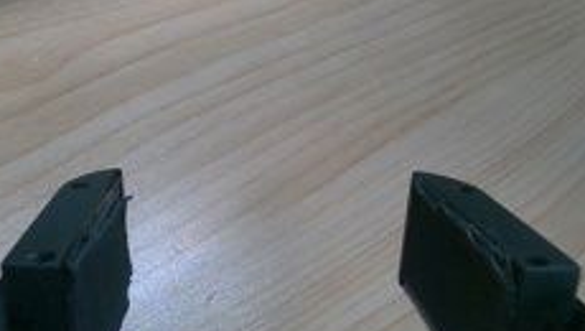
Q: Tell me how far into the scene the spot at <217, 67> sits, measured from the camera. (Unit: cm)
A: approx. 18.1 cm
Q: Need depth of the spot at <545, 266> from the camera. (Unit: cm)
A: approx. 7.9 cm
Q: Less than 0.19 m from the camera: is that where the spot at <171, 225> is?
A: yes
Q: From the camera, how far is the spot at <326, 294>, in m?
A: approx. 0.148 m
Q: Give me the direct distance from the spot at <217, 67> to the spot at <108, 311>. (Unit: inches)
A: approx. 4.2 in
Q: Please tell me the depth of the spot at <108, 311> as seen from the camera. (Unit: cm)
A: approx. 9.0 cm
